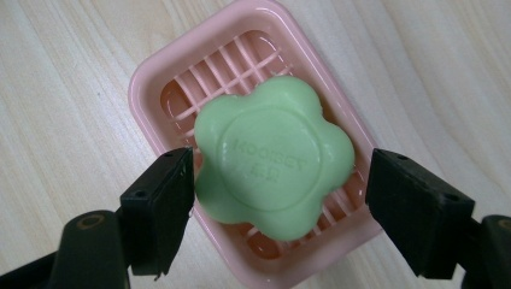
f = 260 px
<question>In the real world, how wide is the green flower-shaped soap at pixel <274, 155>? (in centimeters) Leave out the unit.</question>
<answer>5.5</answer>
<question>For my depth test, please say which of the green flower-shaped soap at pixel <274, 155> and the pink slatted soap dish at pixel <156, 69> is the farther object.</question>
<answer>pink slatted soap dish</answer>
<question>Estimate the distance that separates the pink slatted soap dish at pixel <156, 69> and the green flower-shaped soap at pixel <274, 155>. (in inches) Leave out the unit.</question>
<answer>2.7</answer>
